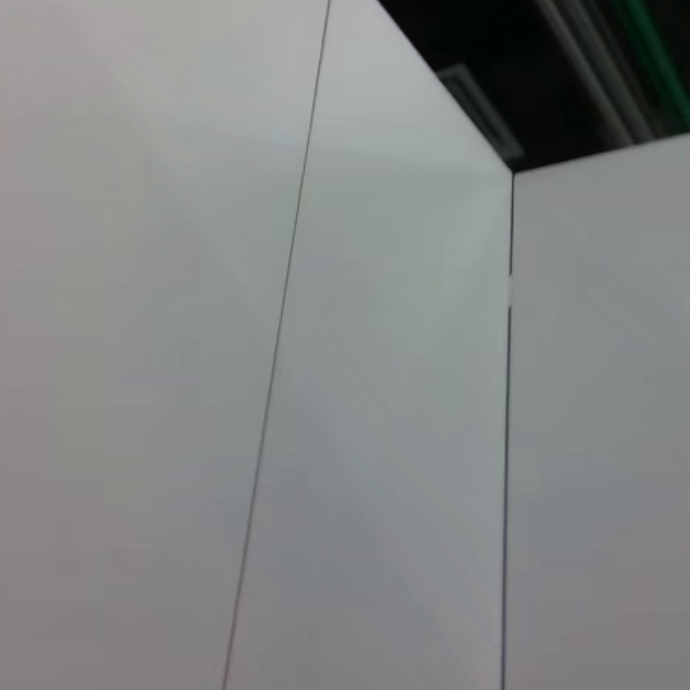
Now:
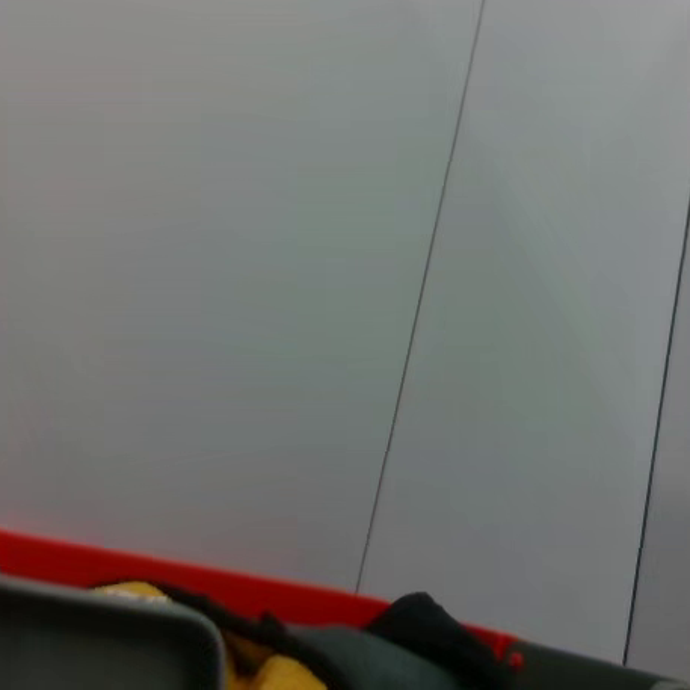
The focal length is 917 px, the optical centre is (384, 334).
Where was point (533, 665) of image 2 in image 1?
out of view
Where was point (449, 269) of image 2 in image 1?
[272, 524]
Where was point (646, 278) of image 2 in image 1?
[473, 500]
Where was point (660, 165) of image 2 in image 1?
[474, 385]
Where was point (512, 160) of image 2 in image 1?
[331, 399]
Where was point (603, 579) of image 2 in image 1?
out of view
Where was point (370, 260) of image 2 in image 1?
[184, 529]
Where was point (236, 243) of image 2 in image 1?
[23, 536]
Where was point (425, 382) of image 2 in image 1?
[251, 658]
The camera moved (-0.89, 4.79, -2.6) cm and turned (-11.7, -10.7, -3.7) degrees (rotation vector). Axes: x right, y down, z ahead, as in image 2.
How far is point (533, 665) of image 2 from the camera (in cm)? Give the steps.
Match in image 1: out of view, so can't triangulate
Depth by eye: about 48.6 cm
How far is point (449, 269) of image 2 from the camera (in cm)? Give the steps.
Match in image 1: (272, 524)
Lens distortion: small
Corrected for the turn = (272, 524) rotated by (11.7, 10.7, 3.7) degrees = (439, 331)
Shift in y = 331 - 269 = 62 px
Pixels from centre = 331 - 334 = -3 px
Depth = (focal length * move down - pixels from centre * move ahead) / shift = (917 * 4.79 - (-3) * (-2.6)) / 62 = (4392.43 - 7.8) / 62 = 4384.63 / 62 = 70.7 cm
